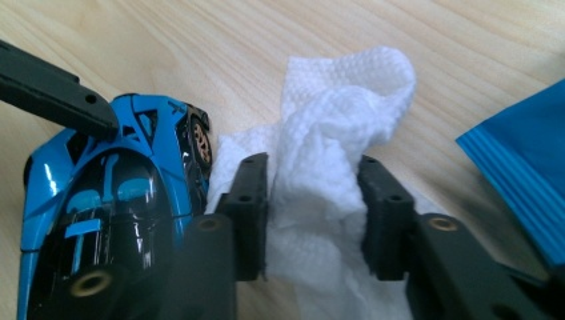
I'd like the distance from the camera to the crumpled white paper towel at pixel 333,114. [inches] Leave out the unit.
3.6
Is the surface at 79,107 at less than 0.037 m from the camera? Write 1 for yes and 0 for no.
0
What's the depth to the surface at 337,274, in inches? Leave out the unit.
3.4
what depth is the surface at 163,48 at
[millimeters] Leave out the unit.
158
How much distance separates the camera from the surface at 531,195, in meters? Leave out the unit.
0.083
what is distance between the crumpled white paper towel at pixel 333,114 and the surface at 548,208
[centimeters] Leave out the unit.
6.6
